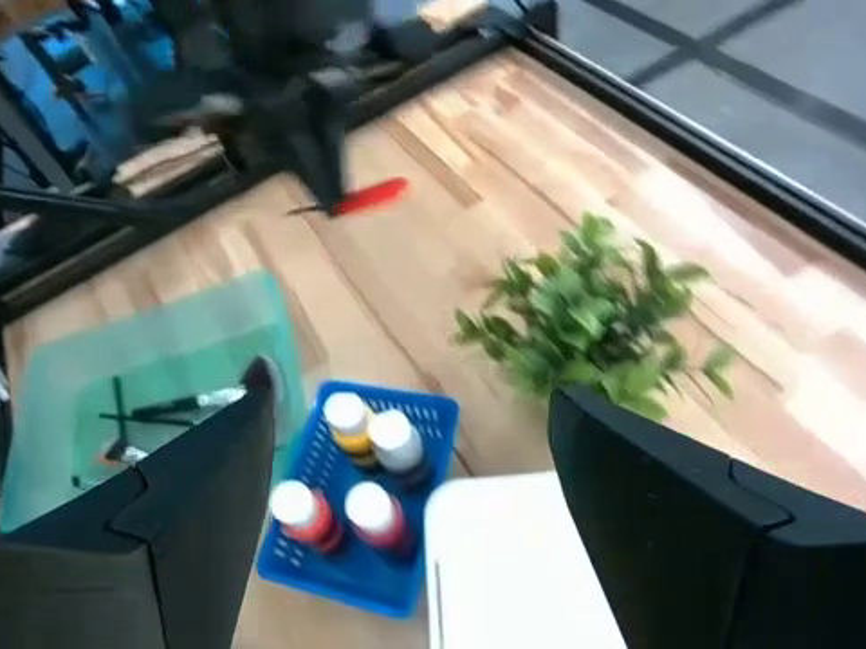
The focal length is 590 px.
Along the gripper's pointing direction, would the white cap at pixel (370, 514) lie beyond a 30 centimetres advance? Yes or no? No.
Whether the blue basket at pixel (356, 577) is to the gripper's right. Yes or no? No.
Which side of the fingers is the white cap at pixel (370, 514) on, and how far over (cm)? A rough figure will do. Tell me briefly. It comes to 1 centimetre left.
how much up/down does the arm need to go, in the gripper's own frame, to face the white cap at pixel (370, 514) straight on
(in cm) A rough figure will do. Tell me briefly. Moving 18 centimetres down aligns it.
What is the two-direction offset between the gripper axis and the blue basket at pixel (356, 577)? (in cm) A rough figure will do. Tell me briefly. You'd move 2 centimetres left and 27 centimetres down.
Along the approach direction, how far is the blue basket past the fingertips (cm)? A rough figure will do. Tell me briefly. The blue basket: 24 centimetres.
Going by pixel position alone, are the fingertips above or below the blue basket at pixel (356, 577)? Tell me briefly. The fingertips appear above the blue basket at pixel (356, 577) in the photo.
